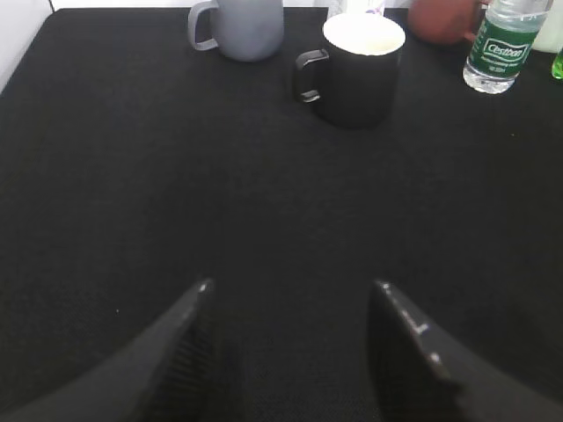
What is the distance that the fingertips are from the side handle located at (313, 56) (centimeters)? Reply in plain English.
It's 36.6 cm.
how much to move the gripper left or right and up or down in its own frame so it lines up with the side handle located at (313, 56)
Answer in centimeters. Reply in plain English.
The in-plane displacement from the gripper axis to the side handle located at (313, 56) amounts to 2.7 cm to the right and 5.1 cm up.
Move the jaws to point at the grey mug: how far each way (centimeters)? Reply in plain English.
Adjust 4.4 cm to the left and 7.9 cm up.
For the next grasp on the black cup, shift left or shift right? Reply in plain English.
Looks like right.
